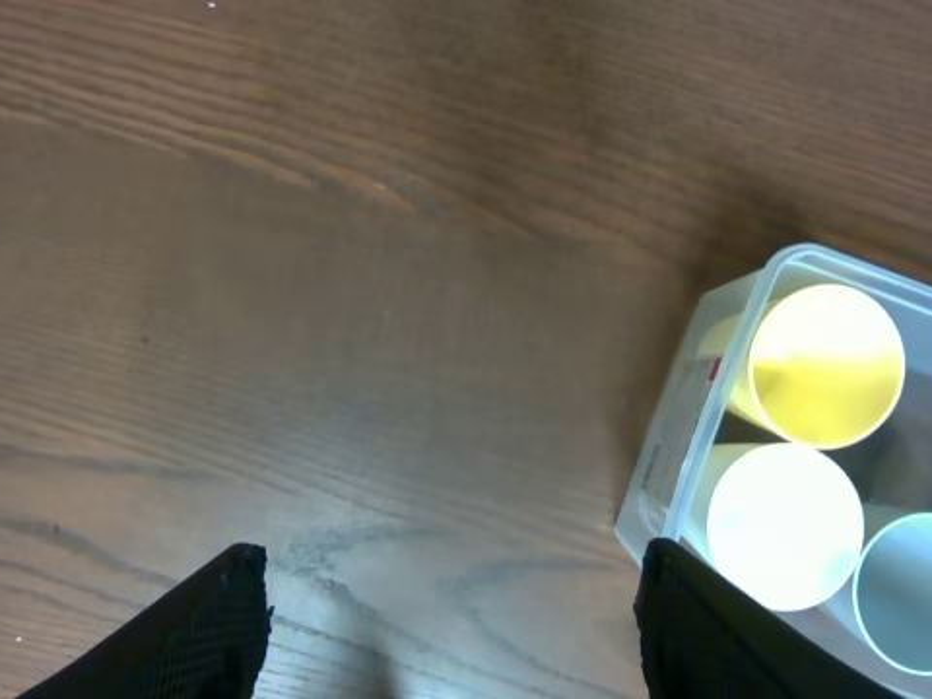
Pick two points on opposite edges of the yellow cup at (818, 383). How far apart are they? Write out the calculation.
True size ≈ 7.7 cm
Opposite edges: (792, 440), (861, 292)
Size in pixels = √((861 − 792)² + (440 − 292)²) = 163 px
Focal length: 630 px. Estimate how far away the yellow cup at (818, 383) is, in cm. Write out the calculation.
Depth = focal length × true size / size in pixels = 630 × 7.7 / 163 = 29.8 cm
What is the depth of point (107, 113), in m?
0.374
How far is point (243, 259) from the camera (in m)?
0.375
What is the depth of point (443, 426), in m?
0.379
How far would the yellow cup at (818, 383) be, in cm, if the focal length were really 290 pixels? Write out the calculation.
Depth = focal length × true size / size in pixels = 290 × 7.7 / 163 = 13.7 cm
